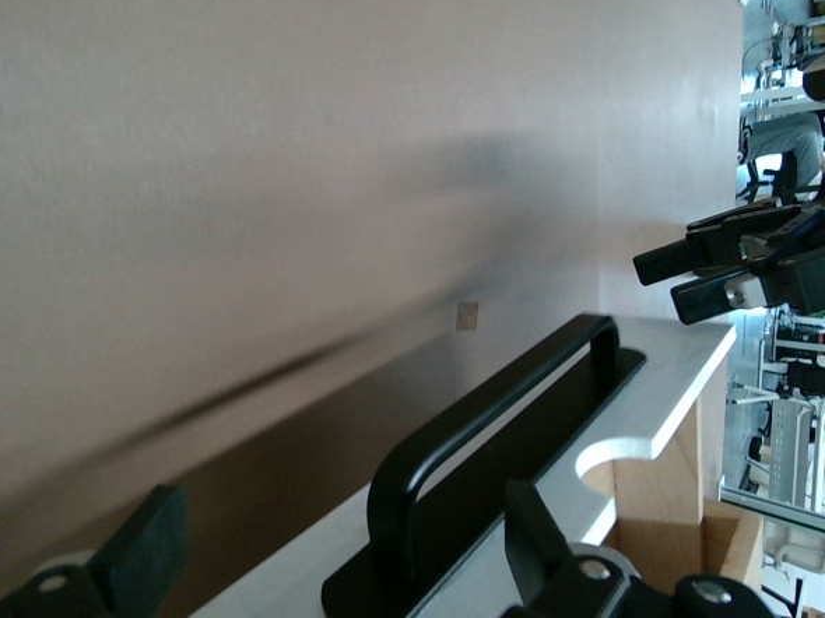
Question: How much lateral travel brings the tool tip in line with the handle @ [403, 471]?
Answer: To line the gripper up with the handle @ [403, 471], it needs to move 17 millimetres right.

